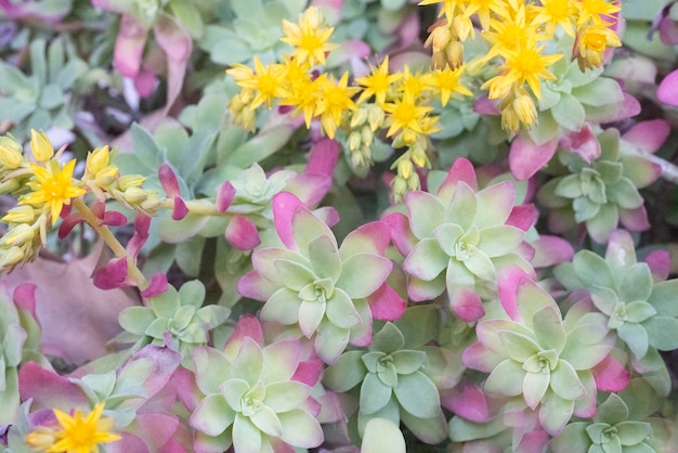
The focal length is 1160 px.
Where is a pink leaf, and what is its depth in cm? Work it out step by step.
Position in the image: (48, 388)
Edges: (18, 376), (88, 404)
Size in the image = sqrt((88 - 18)^2 + (404 - 376)^2) = 75 px
Physical size: about 1.8 cm
Distance = focal length * physical size / size in the image = 1160 * 1.8 / 75 = 27.8 cm
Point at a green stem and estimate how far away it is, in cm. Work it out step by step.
Position in the image: (111, 243)
Edges: (75, 198), (146, 287)
Size in the image = sqrt((146 - 75)^2 + (287 - 198)^2) = 114 px
Physical size: about 2.9 cm
Distance = focal length * physical size / size in the image = 1160 * 2.9 / 114 = 29.5 cm
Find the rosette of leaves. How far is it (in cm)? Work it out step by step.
Position in the image: (323, 279)
Edges: (260, 248), (392, 318)
Size in the image = sqrt((392 - 260)^2 + (318 - 248)^2) = 149 px
Physical size: about 3.7 cm
Distance = focal length * physical size / size in the image = 1160 * 3.7 / 149 = 28.8 cm
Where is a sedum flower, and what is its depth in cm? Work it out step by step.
Position in the image: (52, 186)
Edges: (35, 205), (75, 159)
Size in the image = sqrt((75 - 35)^2 + (205 - 159)^2) = 61 px
Physical size: about 1.4 cm
Distance = focal length * physical size / size in the image = 1160 * 1.4 / 61 = 26.6 cm
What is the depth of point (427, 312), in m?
0.301
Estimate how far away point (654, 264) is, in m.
0.311
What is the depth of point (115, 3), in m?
0.367
